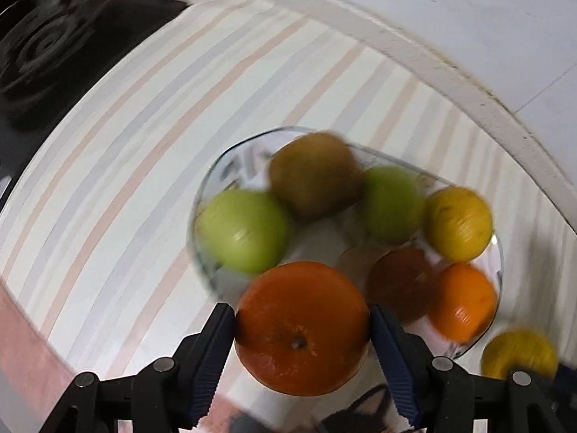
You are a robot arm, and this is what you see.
To get to the orange seen at <302, 328>, which way along the depth axis does the plate seen at <224, 168> move, closer to the camera or farther from it?
[A] closer
[B] farther
Answer: [A]
Can you confirm whether the orange seen at <302, 328> is wider than 4 cm?
[A] No
[B] Yes
Answer: [B]
To get the orange seen at <302, 328> onto the plate seen at <224, 168>, is the required image direction down or up?
[A] up
[B] down
Answer: [A]
